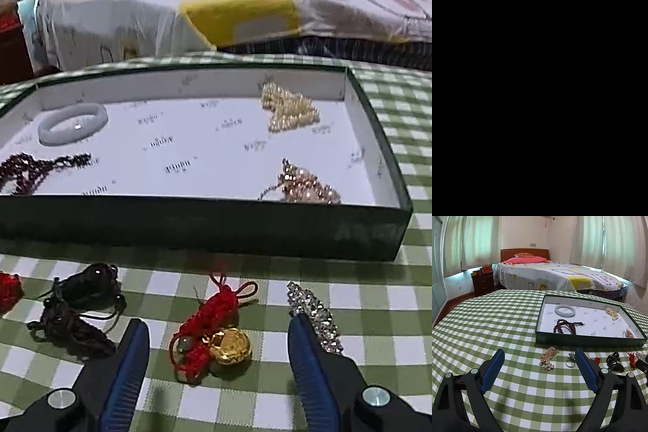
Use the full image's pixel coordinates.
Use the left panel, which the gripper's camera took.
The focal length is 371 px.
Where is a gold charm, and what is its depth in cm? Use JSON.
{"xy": [220, 335], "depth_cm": 14.8}
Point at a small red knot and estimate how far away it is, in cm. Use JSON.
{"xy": [3, 293], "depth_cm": 16.9}
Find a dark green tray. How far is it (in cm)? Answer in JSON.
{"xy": [163, 223], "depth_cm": 18.0}
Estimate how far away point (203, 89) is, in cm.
33.6
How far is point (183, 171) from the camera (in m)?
0.248
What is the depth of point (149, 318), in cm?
16.4
